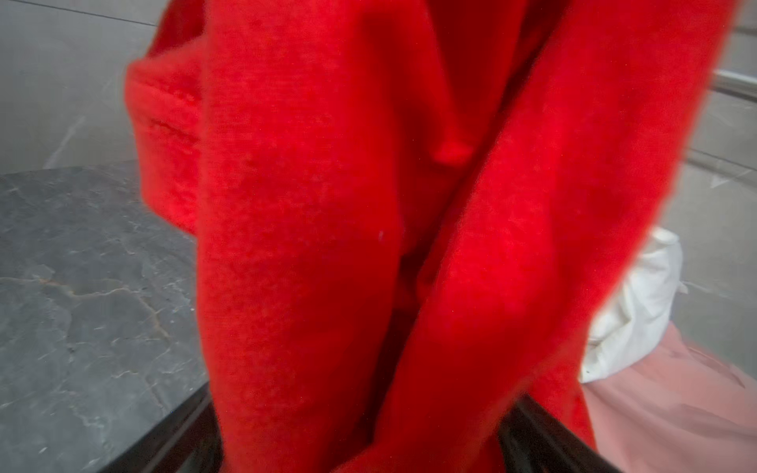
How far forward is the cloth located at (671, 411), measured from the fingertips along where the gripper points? 79 millimeters
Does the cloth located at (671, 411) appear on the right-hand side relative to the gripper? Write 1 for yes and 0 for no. 1
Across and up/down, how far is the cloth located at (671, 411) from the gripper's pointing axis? right: 271 millimeters; down: 143 millimeters
